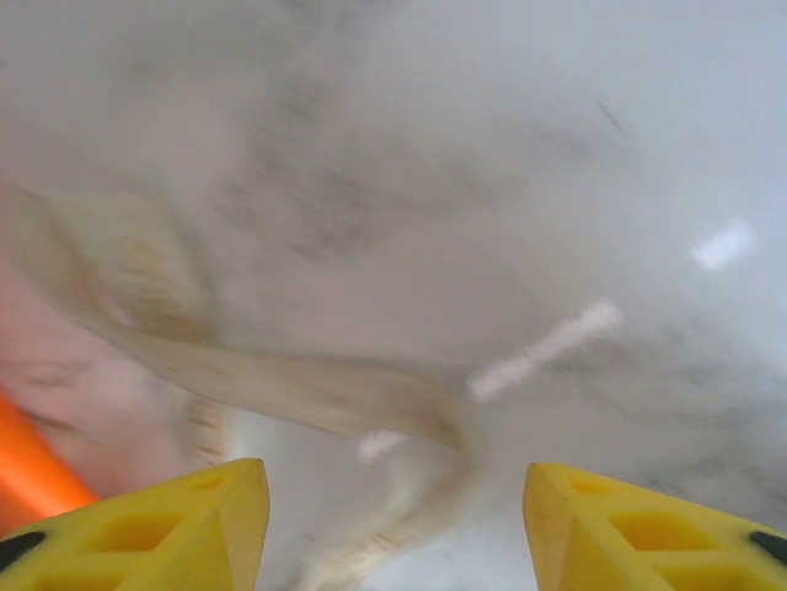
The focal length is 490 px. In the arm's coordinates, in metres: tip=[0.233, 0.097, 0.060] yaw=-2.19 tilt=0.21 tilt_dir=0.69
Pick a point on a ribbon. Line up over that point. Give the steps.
Ribbon: pixel (308, 392)
Where the gripper would land: (433, 359)
Offset right in the picture ≈ -0.039 m
Offset up in the picture ≈ -0.016 m
Picture right, in the arm's axes = (cos(yaw), sin(yaw)) = (cos(-2.19), sin(-2.19)) = (-0.580, -0.814)
Picture up, in the arm's axes = (-sin(yaw), cos(yaw)) = (0.814, -0.580)
Move = offset right * picture right + offset up * picture up = -0.039 * (-0.580, -0.814) + (-0.016) * (0.814, -0.580) = (0.010, 0.041) m
New position = tip + move = (0.233, 0.097) + (0.010, 0.041) = (0.243, 0.138) m
Distance to move = sqrt(0.010^2 + 0.041^2) = 0.042 m
Lined up already (within 0.02 m)? 0.042 >= 0.02, so no
